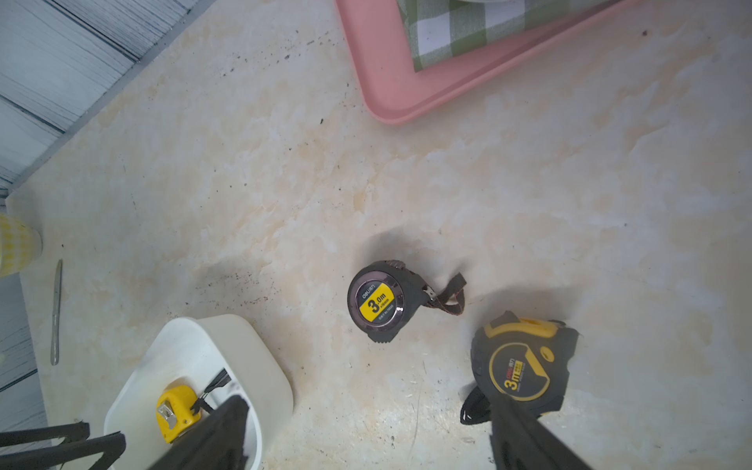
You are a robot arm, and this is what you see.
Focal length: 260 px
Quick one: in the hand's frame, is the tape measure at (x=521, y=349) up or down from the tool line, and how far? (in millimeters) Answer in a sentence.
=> In the gripper's own frame, the vertical correction needed to align with the tape measure at (x=521, y=349) is 51 mm down.
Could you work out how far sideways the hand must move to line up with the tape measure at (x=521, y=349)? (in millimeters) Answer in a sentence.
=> Compared with the fingertips, the tape measure at (x=521, y=349) sits off to the side by 103 mm to the right.
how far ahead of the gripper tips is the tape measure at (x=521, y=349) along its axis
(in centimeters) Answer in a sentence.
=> Ignoring sideways offset, the tape measure at (x=521, y=349) is ahead of the fingertips along the approach axis by 7.3 cm.
